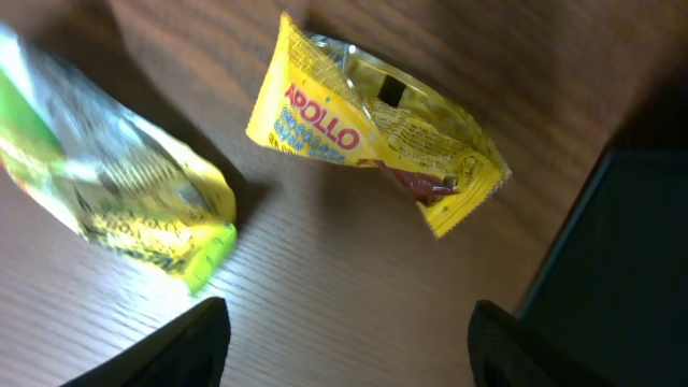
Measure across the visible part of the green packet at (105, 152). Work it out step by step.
Actual span ≈ 5.0 cm
Endpoints: (59, 220), (133, 113)
Span in the image = √((133 − 59)² + (220 − 113)²) = 130 px
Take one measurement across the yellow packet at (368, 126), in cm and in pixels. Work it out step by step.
Actual span ≈ 10.1 cm
Endpoints: (267, 74), (492, 191)
Span in the image = √((492 − 267)² + (191 − 74)²) = 254 px
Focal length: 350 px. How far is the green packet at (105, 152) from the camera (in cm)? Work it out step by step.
Depth = focal length × actual span / span in the image = 350 × 5.0 / 130 = 13.5 cm
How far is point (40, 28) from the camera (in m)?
0.144
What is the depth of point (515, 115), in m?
0.170
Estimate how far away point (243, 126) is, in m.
0.159
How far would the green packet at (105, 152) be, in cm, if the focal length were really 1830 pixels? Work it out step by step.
Depth = focal length × actual span / span in the image = 1830 × 5.0 / 130 = 70.4 cm
